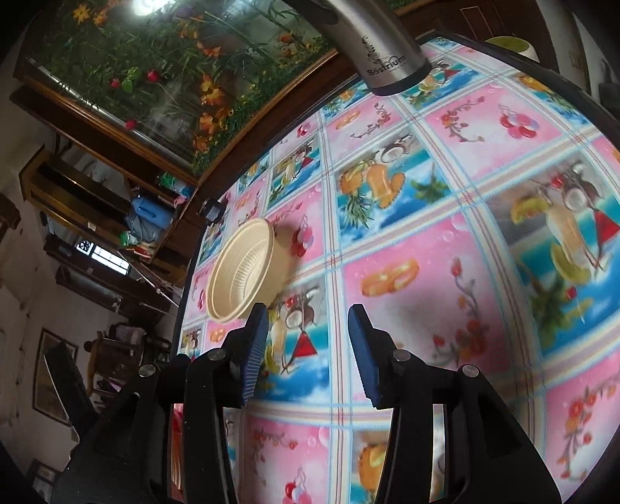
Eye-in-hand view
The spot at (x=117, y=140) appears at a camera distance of 101.7cm.
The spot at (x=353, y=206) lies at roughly 25.4cm from the camera.
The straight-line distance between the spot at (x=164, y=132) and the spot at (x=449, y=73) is 146.0cm.
